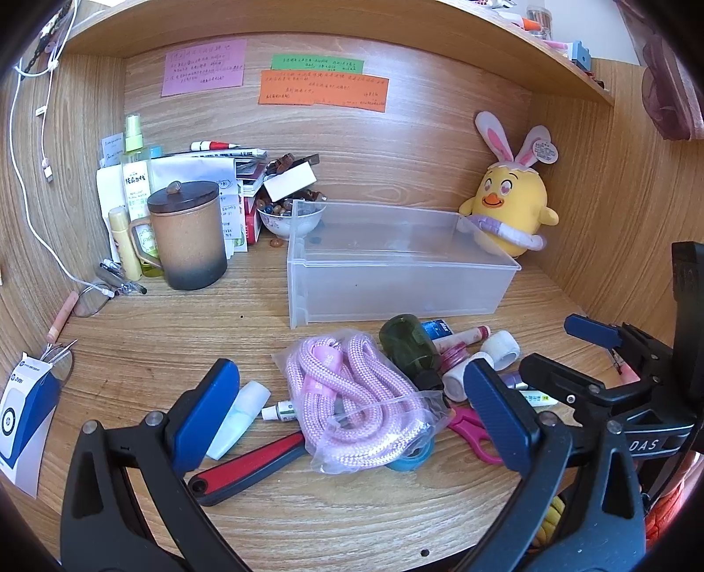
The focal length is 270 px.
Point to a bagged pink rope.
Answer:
[352,396]

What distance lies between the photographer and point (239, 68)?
0.979 ft

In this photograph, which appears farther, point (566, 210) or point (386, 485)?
point (566, 210)

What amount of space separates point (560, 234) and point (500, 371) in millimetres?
333

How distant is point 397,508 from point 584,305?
43.9cm

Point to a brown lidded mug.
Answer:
(188, 237)

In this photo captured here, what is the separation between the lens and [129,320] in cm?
23.1

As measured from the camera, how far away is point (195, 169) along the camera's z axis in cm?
26.7

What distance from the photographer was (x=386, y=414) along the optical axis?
14.7 cm

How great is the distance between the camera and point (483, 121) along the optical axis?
398mm

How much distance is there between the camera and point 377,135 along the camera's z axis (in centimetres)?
41.5

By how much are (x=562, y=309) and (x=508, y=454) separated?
0.399 meters

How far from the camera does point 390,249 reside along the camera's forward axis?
412 mm

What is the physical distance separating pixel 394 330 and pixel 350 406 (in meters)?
0.086

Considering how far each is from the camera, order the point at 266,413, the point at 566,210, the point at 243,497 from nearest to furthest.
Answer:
the point at 243,497
the point at 266,413
the point at 566,210

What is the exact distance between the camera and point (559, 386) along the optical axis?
0.324ft

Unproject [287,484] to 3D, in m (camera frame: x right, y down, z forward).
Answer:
(-0.043, 0.133, 0.140)

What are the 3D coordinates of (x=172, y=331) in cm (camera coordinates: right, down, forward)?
(-18.7, 4.9, 23.3)

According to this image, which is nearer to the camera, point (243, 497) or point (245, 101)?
point (243, 497)
